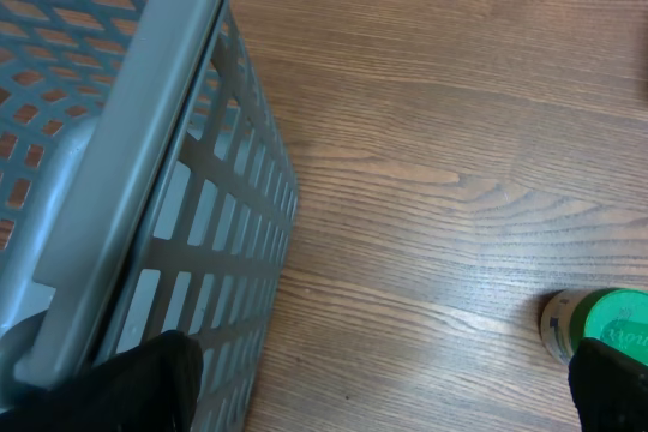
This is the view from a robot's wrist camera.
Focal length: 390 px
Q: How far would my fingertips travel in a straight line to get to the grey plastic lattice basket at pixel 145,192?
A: 0.065 m
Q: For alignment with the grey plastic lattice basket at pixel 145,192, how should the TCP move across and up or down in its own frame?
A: left: 0.050 m; up: 0.040 m
